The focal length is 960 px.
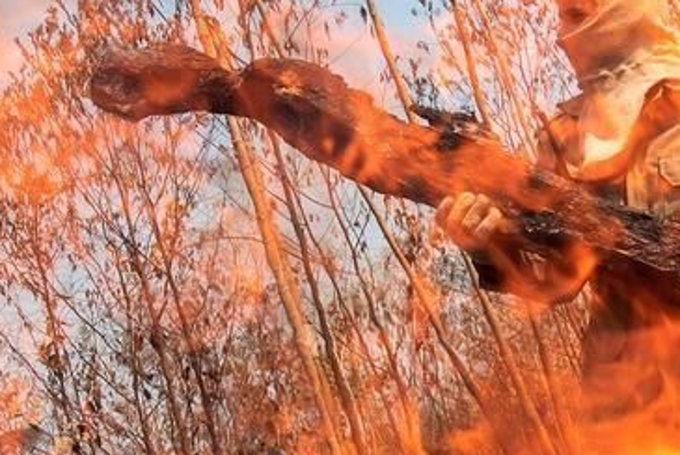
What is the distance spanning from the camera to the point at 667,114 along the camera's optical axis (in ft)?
6.95

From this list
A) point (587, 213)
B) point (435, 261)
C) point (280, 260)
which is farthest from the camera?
point (435, 261)

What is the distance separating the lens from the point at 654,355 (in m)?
2.06

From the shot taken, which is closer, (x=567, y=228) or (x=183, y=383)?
(x=567, y=228)

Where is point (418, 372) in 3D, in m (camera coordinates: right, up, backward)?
(0.84, -1.54, -10.26)

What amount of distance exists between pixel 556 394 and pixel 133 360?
434cm

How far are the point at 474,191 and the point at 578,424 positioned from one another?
66 centimetres

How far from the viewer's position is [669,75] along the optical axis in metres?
2.11

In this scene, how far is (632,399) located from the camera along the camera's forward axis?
6.82 ft

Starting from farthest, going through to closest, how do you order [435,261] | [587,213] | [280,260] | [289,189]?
[435,261], [289,189], [280,260], [587,213]

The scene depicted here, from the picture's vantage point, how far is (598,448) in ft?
6.92

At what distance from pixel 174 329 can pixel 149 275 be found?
582mm

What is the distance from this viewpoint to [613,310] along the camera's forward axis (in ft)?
7.04

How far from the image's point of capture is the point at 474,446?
1057cm

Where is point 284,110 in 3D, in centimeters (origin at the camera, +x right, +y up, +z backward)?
(-13, 26, -216)

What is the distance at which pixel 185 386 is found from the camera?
366 inches

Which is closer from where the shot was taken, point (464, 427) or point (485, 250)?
point (485, 250)

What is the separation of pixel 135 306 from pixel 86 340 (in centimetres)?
58

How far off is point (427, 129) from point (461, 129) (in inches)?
2.9

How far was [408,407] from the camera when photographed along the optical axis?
9945mm

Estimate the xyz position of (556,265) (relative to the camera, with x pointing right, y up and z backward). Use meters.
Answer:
(0.47, -0.08, -2.10)

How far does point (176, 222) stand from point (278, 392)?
6.78 ft
